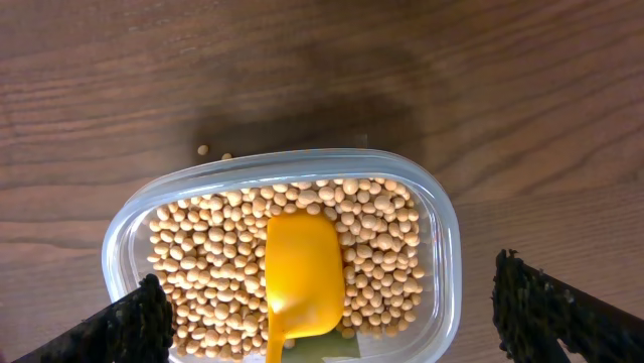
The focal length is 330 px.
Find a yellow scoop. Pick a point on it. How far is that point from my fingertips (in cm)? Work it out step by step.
Where the fingertips would meet: pixel (318, 299), depth ~ 9.5 cm
Yellow scoop: pixel (305, 281), depth ~ 15.1 cm
Ahead = object depth - fingertip depth = 15.1 - 9.5 = 5.6 cm
Right of the fingertips ~ -0.6 cm
Down from the fingertips ~ 1.2 cm
Distance = sqrt(ahead**2 + right**2 + down**2) = sqrt(5.6**2 + (-0.6)**2 + 1.2**2) = 5.8 cm
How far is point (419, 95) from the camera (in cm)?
20.0
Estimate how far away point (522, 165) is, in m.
0.212
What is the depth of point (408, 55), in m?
0.194
